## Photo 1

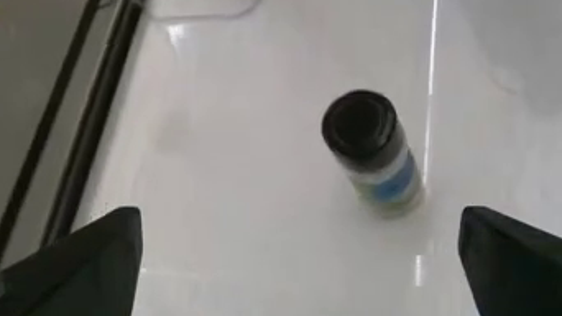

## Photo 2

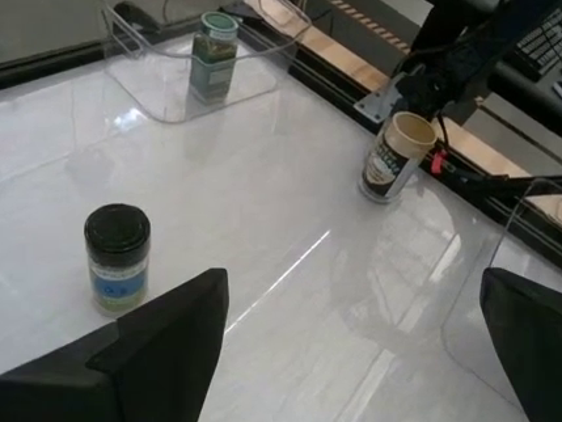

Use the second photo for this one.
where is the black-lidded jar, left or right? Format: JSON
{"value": "left"}
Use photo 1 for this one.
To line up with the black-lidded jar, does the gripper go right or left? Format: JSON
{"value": "right"}
